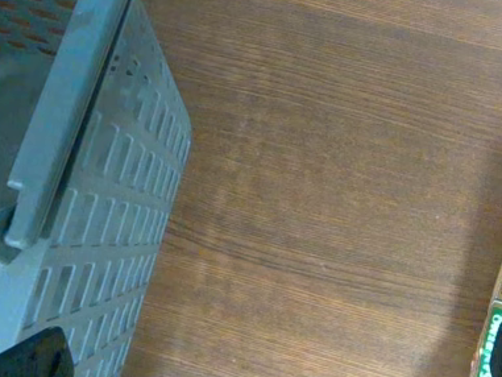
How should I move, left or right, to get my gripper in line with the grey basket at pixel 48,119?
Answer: left
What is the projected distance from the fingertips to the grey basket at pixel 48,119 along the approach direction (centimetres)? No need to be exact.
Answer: 7
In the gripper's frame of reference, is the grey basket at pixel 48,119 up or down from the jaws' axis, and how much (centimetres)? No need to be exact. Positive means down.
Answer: -3
